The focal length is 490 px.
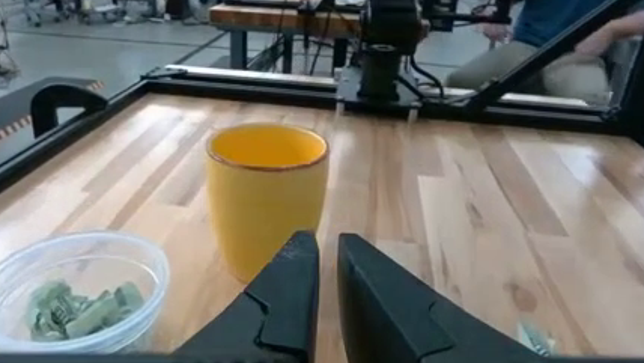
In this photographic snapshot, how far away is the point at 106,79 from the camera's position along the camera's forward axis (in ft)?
10.113

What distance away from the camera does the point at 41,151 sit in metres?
0.518

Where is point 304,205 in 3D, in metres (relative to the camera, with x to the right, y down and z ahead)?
(-0.012, 0.016, 0.331)

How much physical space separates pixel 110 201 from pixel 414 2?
19.01 inches

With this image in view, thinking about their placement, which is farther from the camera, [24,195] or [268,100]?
[268,100]

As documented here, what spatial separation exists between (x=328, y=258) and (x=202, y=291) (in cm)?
10.7

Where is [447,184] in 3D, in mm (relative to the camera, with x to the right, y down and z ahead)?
(136, 3, 542)

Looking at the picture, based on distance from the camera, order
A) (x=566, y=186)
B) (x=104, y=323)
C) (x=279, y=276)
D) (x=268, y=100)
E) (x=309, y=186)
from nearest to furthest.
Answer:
(x=279, y=276)
(x=104, y=323)
(x=309, y=186)
(x=566, y=186)
(x=268, y=100)

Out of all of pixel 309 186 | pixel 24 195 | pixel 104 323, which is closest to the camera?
pixel 104 323

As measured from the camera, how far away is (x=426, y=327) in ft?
0.219

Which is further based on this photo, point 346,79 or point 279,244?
point 346,79

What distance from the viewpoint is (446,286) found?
0.379 metres

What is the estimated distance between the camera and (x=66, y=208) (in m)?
0.437

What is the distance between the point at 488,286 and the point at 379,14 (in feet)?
1.404

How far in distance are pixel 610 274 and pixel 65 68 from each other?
3.594 metres

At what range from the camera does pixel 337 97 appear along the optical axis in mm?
736

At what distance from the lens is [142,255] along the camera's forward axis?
31.0cm

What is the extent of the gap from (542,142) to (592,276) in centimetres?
30.8

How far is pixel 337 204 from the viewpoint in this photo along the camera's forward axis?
48.6cm

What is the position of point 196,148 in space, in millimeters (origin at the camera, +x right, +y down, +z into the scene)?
(-153, -40, 581)

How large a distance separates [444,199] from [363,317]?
43.7 cm

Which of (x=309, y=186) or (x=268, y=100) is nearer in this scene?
(x=309, y=186)

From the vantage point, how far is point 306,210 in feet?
1.097
